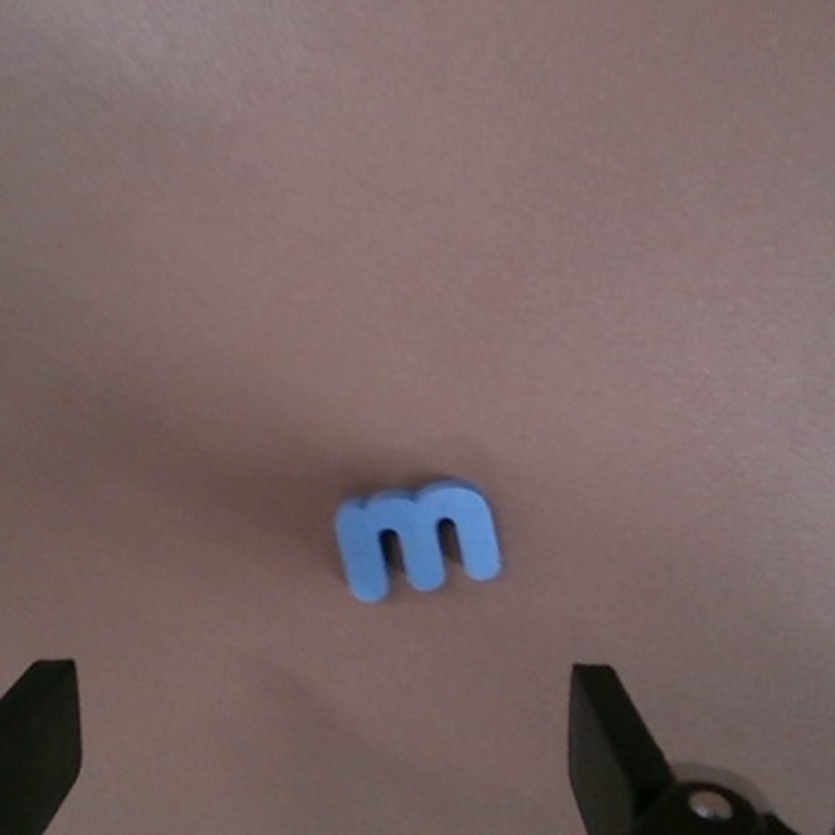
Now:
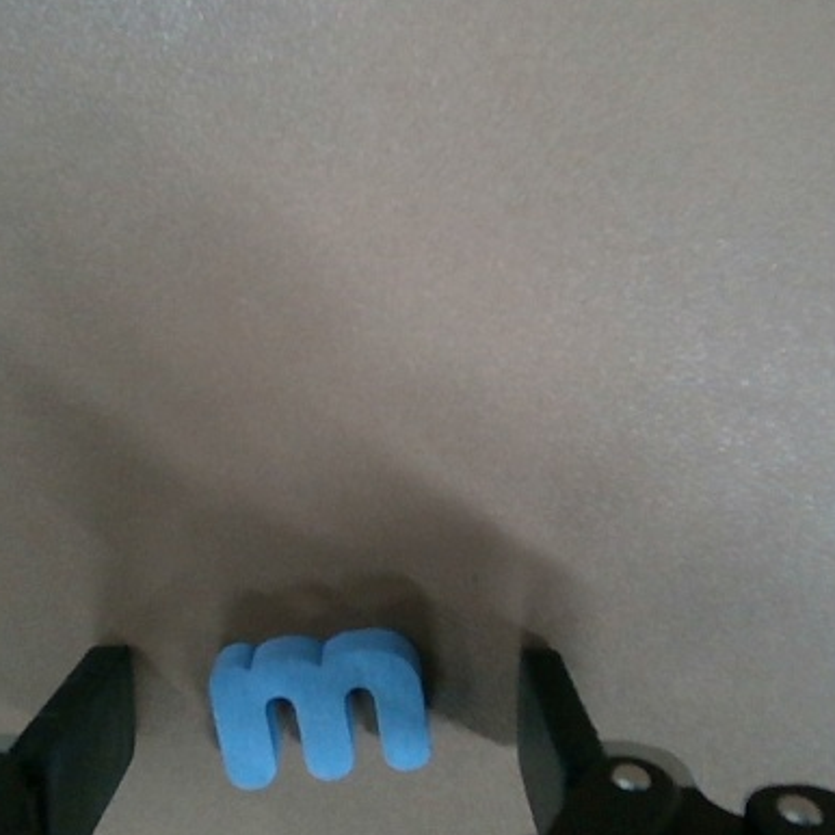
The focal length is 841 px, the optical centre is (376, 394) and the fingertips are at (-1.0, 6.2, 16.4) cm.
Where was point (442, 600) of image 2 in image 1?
[498, 452]
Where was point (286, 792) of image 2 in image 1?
[395, 601]
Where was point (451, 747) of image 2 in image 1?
[517, 562]
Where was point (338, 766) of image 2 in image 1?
[433, 579]
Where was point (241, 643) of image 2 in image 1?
[356, 492]
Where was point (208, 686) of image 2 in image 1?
[334, 525]
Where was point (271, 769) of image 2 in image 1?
[384, 583]
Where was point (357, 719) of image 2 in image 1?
[445, 541]
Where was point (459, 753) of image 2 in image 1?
[523, 567]
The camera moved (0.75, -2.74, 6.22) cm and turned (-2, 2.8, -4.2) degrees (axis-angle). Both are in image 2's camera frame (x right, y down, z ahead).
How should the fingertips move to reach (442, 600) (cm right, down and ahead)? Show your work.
In image 1: (498, 452)
Lens distortion: small
With the camera's turn undone = (498, 452) rotated by (2, -2.8, 4.2) degrees = (453, 430)
Disparity in y = 430 - 600 = -170 px
Pixels from centre = 430 - 394 = 36 px
Depth = (focal length * move down - pixels from centre * move ahead) / disparity = (841 * (-2.74) - 36 * 6.22) / (-170) = (-2304.34 - 223.92) / (-170) = -2528.26 / (-170) = 14.9 cm
Right of the camera = (x - centre x) * depth / focal length = (442 - 376) * 14.9 / 841 = 1.2 cm
Down from the camera = (y - centre y) * depth / focal length = (600 - 394) * 14.9 / 841 = 3.6 cm
Offset = (right, down, depth) - fingertips = (1.2, 3.6, 14.9) - (-1.0, 6.2, 16.4) = (2.2, -2.6, -1.5) cm
Would closing now pinch that exact spot? no
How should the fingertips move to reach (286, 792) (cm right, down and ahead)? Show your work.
In image 1: (395, 601)
Lens distortion: small
With the camera's turn undone = (395, 601) rotated by (2, -2.8, 4.2) degrees = (340, 570)
Disparity in y = 570 - 792 = -222 px
Pixels from centre = 570 - 394 = 176 px
Depth = (focal length * move down - pixels from centre * move ahead) / disparity = (841 * (-2.74) - 176 * 6.22) / (-222) = (-2304.34 - 1094.72) / (-222) = -3399.06 / (-222) = 15.3 cm
Right of the camera = (x - centre x) * depth / focal length = (286 - 376) * 15.3 / 841 = -1.6 cm
Down from the camera = (y - centre y) * depth / focal length = (792 - 394) * 15.3 / 841 = 7.2 cm
Offset = (right, down, depth) - fingertips = (-1.6, 7.2, 15.3) - (-1.0, 6.2, 16.4) = (-0.6, 1.0, -1.1) cm
Would closing now pinch that exact spot? yes
